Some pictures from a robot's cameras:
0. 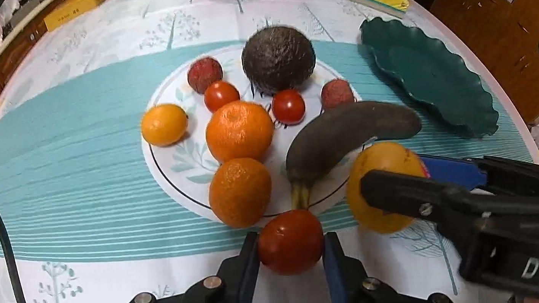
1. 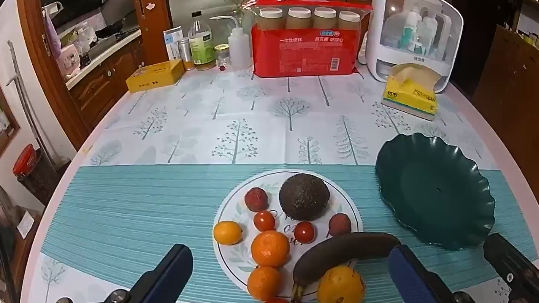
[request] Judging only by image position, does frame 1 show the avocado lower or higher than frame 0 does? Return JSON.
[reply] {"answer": "lower"}
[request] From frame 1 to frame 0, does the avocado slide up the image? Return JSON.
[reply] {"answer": "yes"}
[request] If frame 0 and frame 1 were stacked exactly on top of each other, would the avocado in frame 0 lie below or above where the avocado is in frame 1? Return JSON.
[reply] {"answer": "above"}
